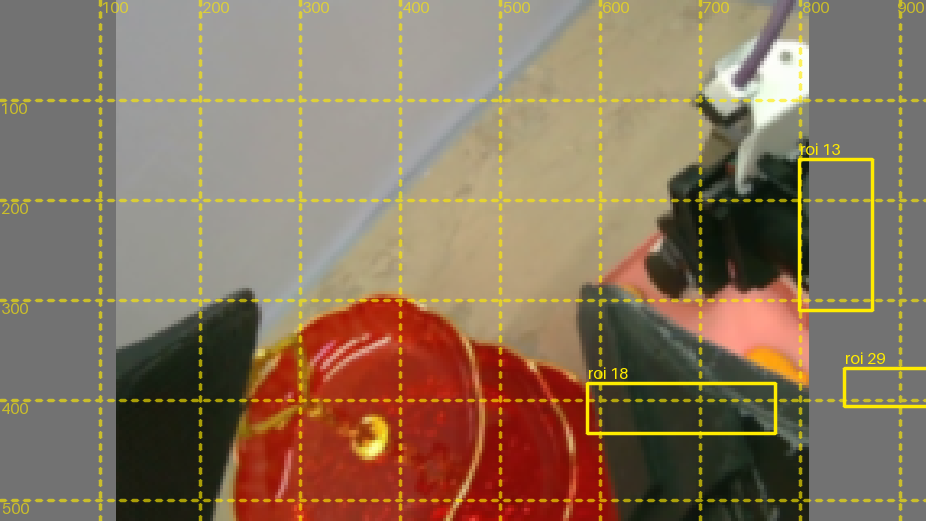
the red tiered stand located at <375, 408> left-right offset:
0.04 m to the left.
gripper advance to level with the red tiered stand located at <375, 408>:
0.07 m.
